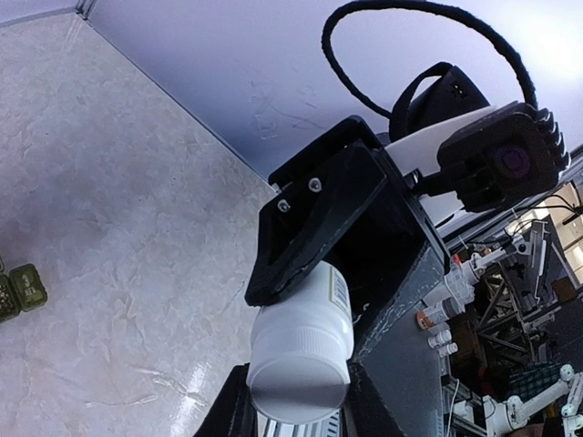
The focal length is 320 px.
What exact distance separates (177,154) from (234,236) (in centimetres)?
16.4

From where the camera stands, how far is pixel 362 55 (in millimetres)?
532

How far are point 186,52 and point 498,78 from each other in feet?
2.065

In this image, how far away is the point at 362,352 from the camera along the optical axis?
0.106 meters

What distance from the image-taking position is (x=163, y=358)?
1.002 ft

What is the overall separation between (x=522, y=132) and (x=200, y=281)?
1.255 feet

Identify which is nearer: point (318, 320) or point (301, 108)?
point (318, 320)

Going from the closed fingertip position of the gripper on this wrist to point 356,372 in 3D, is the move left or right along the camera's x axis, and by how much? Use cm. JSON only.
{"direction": "right", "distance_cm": 1.7}

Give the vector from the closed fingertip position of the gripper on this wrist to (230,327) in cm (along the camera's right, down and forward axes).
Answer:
(-8.0, 8.8, 29.8)

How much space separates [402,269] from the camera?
0.133 m

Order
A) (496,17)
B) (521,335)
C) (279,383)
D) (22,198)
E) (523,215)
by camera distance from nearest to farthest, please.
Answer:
1. (279,383)
2. (22,198)
3. (496,17)
4. (523,215)
5. (521,335)

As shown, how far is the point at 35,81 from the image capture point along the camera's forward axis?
34.0cm

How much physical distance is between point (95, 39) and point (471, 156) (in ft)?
2.194

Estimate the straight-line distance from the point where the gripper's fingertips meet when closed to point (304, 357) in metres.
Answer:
0.025

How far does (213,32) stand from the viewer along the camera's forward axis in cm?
55.1

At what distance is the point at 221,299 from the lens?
40.7cm

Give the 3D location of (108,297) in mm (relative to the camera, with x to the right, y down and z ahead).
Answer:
(-195, 83, 298)

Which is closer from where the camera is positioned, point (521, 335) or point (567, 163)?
point (567, 163)

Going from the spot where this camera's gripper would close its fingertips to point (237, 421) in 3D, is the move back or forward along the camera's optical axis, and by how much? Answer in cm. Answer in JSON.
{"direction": "back", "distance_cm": 2.6}

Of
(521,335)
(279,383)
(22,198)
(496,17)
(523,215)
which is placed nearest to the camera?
(279,383)

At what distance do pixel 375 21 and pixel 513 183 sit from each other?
1.696ft

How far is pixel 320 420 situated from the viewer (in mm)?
79

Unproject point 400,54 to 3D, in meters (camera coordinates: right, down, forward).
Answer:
(0.198, -0.303, 0.516)

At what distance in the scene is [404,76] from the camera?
53.9cm

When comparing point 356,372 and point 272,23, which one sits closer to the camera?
point 356,372

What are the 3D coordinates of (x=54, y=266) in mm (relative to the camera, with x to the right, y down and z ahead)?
(-245, 49, 267)

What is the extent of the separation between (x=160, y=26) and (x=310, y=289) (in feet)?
2.242
